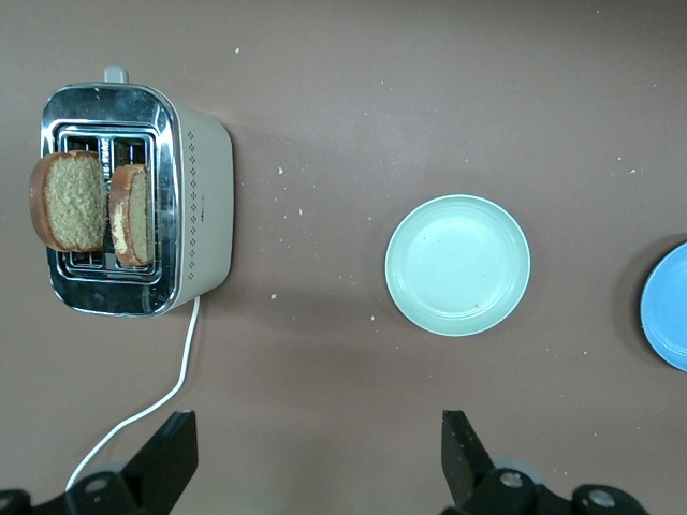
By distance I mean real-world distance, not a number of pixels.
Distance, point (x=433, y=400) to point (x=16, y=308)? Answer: approx. 67cm
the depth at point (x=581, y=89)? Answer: approx. 55cm
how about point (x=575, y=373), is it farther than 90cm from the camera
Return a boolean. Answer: false
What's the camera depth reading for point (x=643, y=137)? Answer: approx. 55cm
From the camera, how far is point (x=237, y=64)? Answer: approx. 58cm
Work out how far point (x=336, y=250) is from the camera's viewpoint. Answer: approx. 61cm
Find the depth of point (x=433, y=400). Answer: approx. 63cm
